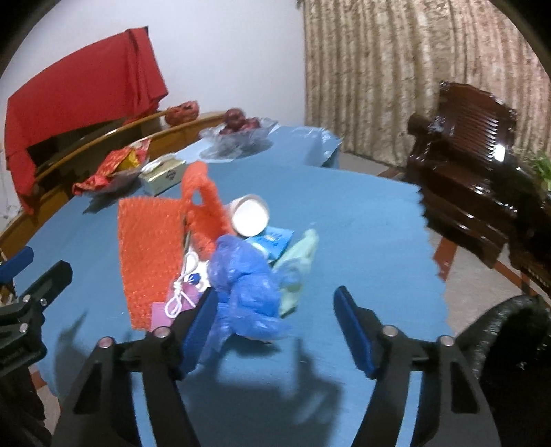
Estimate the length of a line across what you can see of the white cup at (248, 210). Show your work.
Physical size ~ 5.2 cm
Opposite edges: (243, 196), (256, 234)
Size in the image = sqrt((256 - 243)**2 + (234 - 196)**2) = 40 px
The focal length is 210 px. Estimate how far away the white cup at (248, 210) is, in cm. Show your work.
Distance from the camera = focal length * physical size / size in the image = 210 * 5.2 / 40 = 27.3 cm
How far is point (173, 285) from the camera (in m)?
0.166
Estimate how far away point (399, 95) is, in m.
1.387
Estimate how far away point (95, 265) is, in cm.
29.0
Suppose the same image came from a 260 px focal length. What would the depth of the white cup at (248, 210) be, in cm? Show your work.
Distance from the camera = focal length * physical size / size in the image = 260 * 5.2 / 40 = 33.8 cm
